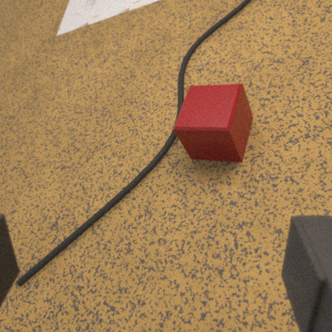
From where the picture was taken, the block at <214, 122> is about 8.1 inches away.
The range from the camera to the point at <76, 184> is 10.8 inches.
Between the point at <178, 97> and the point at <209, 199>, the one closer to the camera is the point at <209, 199>.
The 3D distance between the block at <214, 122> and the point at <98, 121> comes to 5.2 inches.
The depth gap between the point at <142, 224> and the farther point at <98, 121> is 2.9 inches.
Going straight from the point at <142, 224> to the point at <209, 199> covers 1.8 inches.
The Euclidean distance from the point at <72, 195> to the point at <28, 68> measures 8.0 inches.
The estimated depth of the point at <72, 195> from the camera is 10.6 inches.
